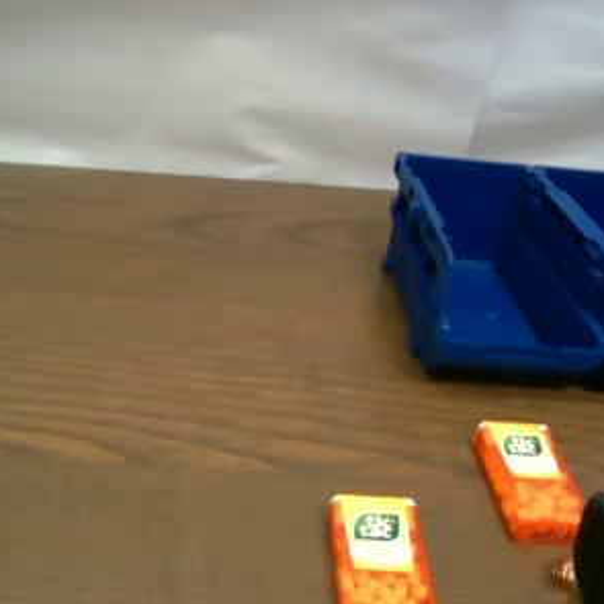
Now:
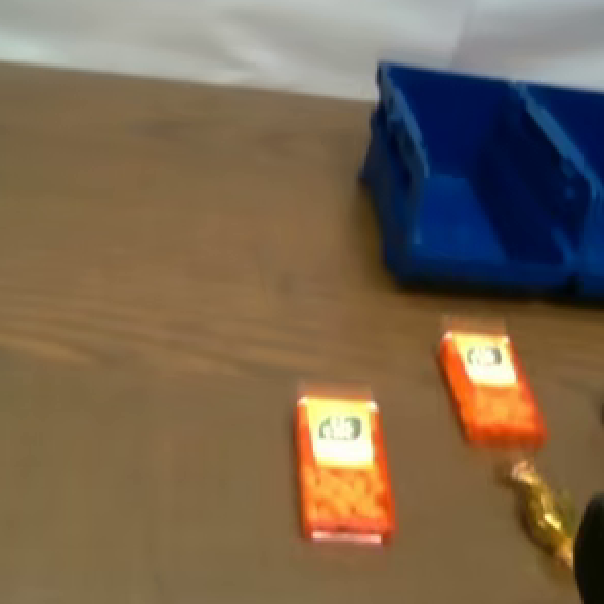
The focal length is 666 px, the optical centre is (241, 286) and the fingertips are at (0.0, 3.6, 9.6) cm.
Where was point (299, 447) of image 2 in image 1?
[335, 548]
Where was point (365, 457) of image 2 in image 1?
[404, 558]
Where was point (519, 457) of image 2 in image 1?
[568, 554]
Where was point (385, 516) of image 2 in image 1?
out of view
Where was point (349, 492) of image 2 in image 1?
[389, 596]
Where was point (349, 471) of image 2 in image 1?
[388, 574]
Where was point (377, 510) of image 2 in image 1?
out of view
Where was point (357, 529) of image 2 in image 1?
out of view
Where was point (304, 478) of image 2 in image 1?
[341, 582]
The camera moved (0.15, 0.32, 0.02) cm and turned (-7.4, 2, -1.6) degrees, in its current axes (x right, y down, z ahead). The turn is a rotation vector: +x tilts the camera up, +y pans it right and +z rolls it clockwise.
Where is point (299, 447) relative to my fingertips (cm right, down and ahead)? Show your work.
Match in image 1: (335, 548)
Lens distortion: small
Corrected for the turn = (335, 548) rotated by (7.4, -2, 1.6) degrees = (302, 454)
Parallax in y = 454 - 447 = 7 px, too small to triangulate
Depth by eye ≈ 29.0 cm
Right of the camera = (x - centre x) × depth / focal length = (299 - 241) × 29.0 / 666 = 2.5 cm
Down from the camera = (y - centre y) × depth / focal length = (447 - 286) × 29.0 / 666 = 7.0 cm
Offset = (right, down, depth) - fingertips = (2.5, 7.0, 29.0) - (0.0, 3.6, 9.6) = (2.5, 3.4, 19.4) cm
Between the fingers? no
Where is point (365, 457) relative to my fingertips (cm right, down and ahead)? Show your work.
Match in image 1: (404, 558)
Lens distortion: small
Corrected for the turn = (404, 558) rotated by (7.4, -2, 1.6) degrees = (367, 464)
Parallax in y = 464 - 457 = 7 px, too small to triangulate
Depth by eye ≈ 28.7 cm
Right of the camera = (x - centre x) × depth / focal length = (365 - 241) × 28.7 / 666 = 5.3 cm
Down from the camera = (y - centre y) × depth / focal length = (457 - 286) × 28.7 / 666 = 7.4 cm
Offset = (right, down, depth) - fingertips = (5.3, 7.4, 28.7) - (0.0, 3.6, 9.6) = (5.3, 3.8, 19.1) cm
Between the fingers? no
